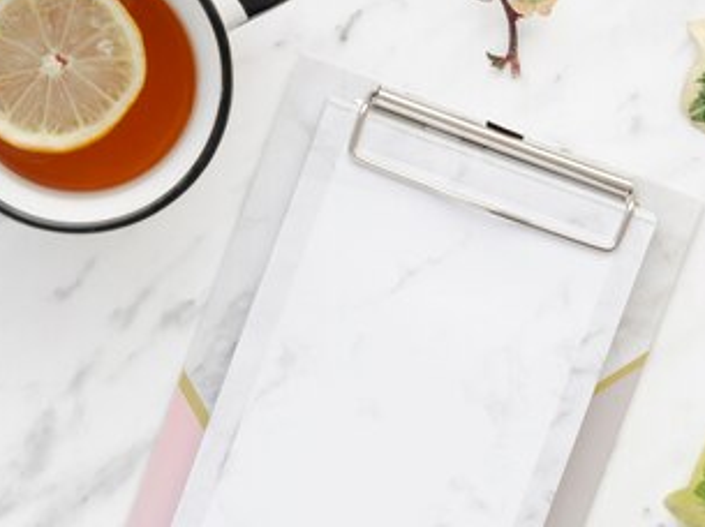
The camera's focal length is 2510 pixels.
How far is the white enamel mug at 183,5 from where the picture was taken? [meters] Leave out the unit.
0.717

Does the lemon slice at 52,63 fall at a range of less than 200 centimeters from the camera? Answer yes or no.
Yes.

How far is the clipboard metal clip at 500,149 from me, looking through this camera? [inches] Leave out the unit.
29.2

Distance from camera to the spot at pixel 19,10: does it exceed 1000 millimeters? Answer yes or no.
No.

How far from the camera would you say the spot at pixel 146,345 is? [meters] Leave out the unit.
0.760

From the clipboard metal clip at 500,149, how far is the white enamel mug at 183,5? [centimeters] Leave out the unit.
10.7

